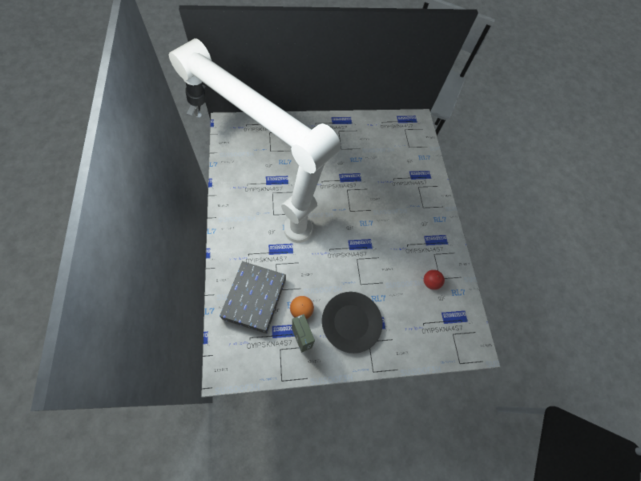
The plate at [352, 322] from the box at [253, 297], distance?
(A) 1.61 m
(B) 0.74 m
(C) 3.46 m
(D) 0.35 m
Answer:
(D) 0.35 m
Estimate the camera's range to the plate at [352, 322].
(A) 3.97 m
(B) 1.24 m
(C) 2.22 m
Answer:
(B) 1.24 m
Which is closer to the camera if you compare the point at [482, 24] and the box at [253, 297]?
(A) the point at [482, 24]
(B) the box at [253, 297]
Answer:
(B) the box at [253, 297]
